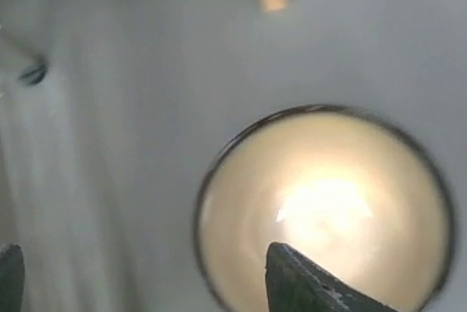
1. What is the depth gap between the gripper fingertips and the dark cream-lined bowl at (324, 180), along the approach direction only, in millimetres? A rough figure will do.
97 mm
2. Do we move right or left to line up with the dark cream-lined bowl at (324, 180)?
right
